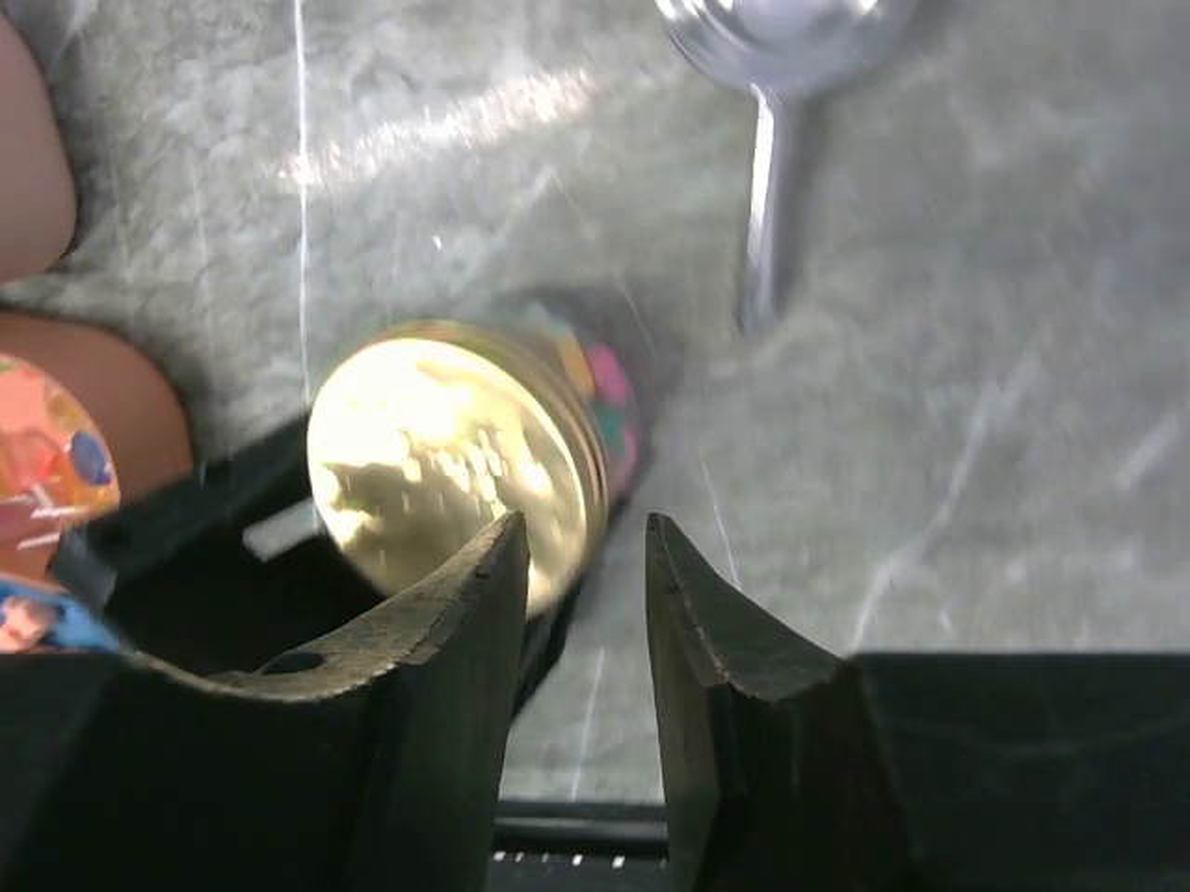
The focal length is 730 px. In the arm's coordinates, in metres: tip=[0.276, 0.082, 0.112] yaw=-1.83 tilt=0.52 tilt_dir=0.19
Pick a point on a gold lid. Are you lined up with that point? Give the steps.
Gold lid: at (436, 437)
Where the gripper would land: (671, 378)
Gap right in the image ≈ -0.048 m
Gap up in the image ≈ 0.003 m
Image right, in the arm's axes = (cos(yaw), sin(yaw)) = (cos(-1.83), sin(-1.83)) = (-0.256, -0.967)
Image up, in the arm's axes = (-sin(yaw), cos(yaw)) = (0.967, -0.256)
Move = gap right * image right + gap up * image up = -0.048 * (-0.256, -0.967) + 0.003 * (0.967, -0.256) = (0.015, 0.046) m
New position = tip + move = (0.276, 0.082) + (0.015, 0.046) = (0.291, 0.128) m
Distance to move = sqrt(0.015^2 + 0.046^2) = 0.048 m
Lined up (within 0.02 m)? 0.048 >= 0.02, so no
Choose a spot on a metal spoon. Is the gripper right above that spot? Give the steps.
Metal spoon: at (787, 51)
Where the gripper would land: (671, 378)
Gap right in the image ≈ 0.030 m
Gap up in the image ≈ 0.093 m
Image right, in the arm's axes = (cos(yaw), sin(yaw)) = (cos(-1.83), sin(-1.83)) = (-0.256, -0.967)
Image up, in the arm's axes = (-sin(yaw), cos(yaw)) = (0.967, -0.256)
Move = gap right * image right + gap up * image up = 0.030 * (-0.256, -0.967) + 0.093 * (0.967, -0.256) = (0.082, -0.053) m
New position = tip + move = (0.276, 0.082) + (0.082, -0.053) = (0.358, 0.029) m
Distance to move = sqrt(0.082^2 + (-0.053)^2) = 0.098 m
Lined up (within 0.02 m)? 0.098 >= 0.02, so no
